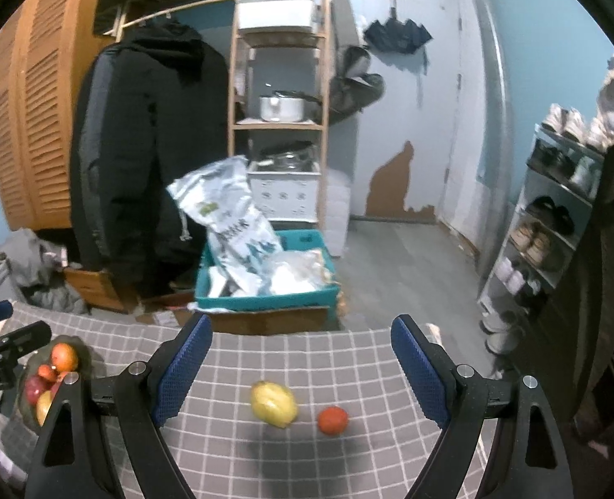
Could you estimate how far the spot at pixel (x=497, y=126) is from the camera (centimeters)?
Somewhere near 96.2 centimeters.
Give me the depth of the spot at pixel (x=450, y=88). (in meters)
Depth: 1.250 meters.
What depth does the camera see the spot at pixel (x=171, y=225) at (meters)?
Close to 0.664 meters.
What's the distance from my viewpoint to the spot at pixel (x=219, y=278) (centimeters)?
Close to 65.9 centimeters.
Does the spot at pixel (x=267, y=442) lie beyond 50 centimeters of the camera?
no
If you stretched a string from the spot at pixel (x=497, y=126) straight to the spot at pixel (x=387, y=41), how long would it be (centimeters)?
About 75.9 centimeters, straight-line.
